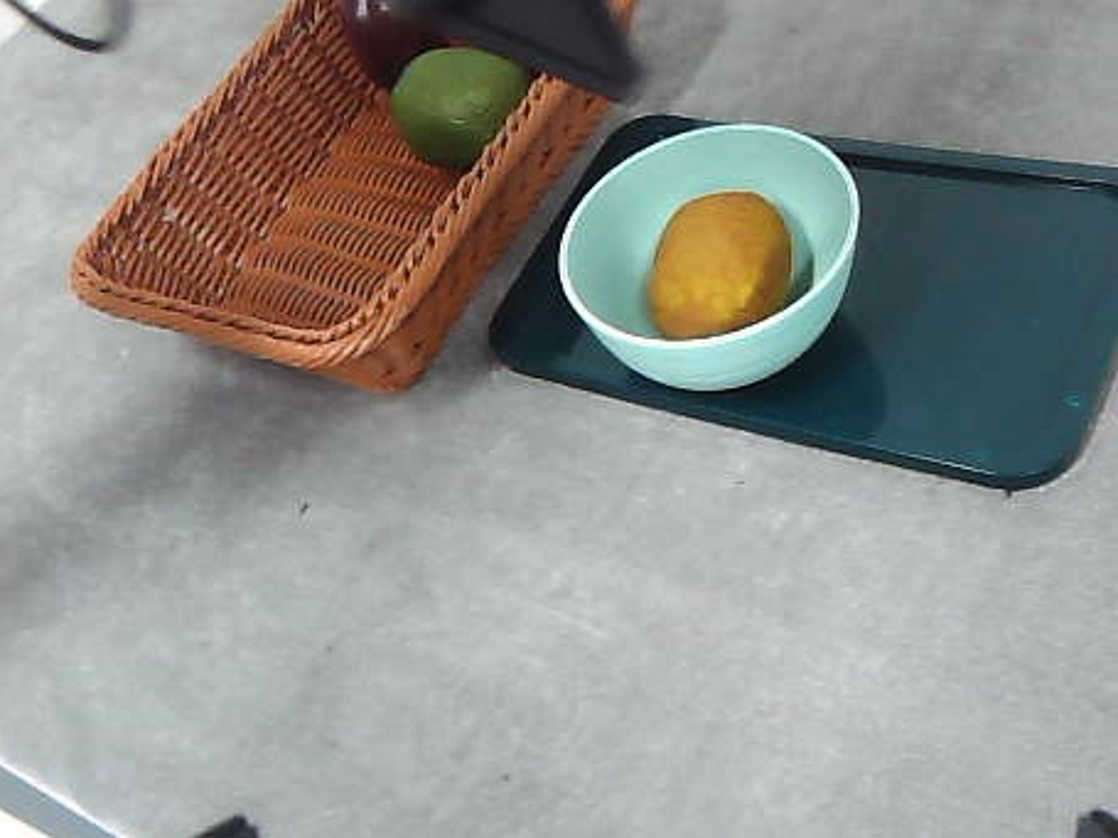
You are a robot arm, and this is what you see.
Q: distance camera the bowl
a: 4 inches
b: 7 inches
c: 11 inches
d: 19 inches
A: d: 19 inches
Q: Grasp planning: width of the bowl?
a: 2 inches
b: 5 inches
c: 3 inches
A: b: 5 inches
